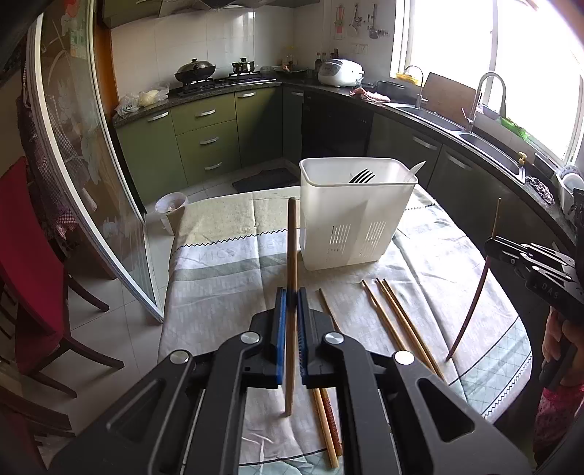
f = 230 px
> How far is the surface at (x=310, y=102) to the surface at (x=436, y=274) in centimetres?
About 140 cm.
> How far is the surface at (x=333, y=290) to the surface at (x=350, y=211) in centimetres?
About 12 cm.
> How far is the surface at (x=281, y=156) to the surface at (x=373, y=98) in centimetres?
About 110 cm.
